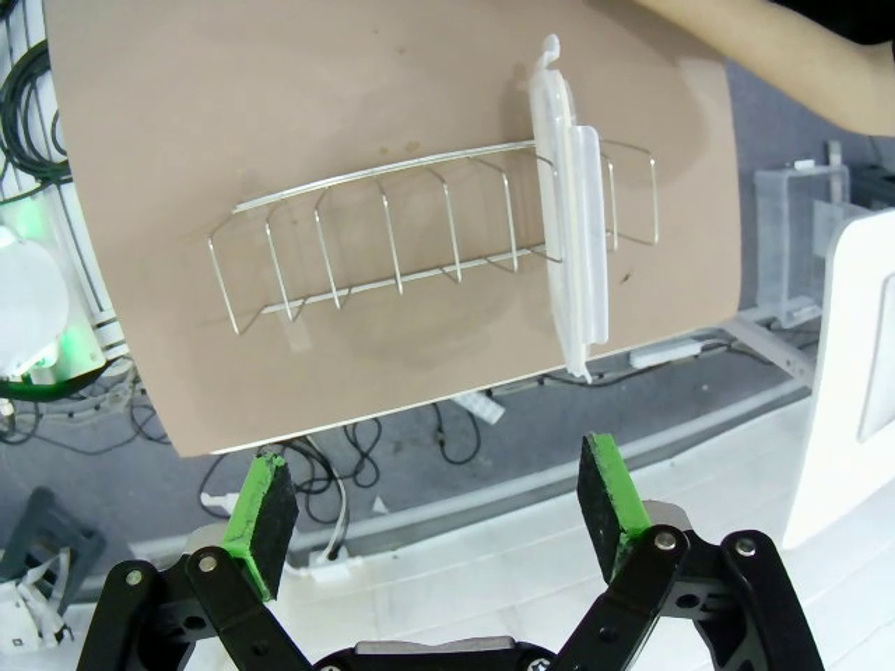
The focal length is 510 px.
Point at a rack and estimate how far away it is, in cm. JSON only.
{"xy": [508, 259], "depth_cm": 43.1}
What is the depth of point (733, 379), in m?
1.77
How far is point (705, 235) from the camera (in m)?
0.45
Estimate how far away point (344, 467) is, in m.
1.66
